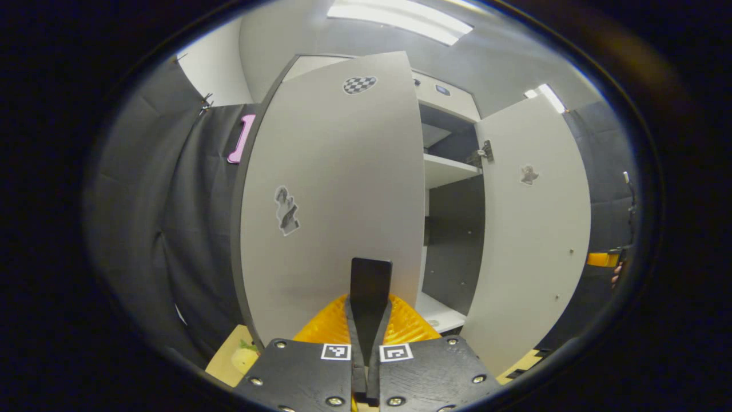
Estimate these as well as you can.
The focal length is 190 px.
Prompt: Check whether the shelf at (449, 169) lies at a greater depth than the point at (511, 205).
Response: Yes.

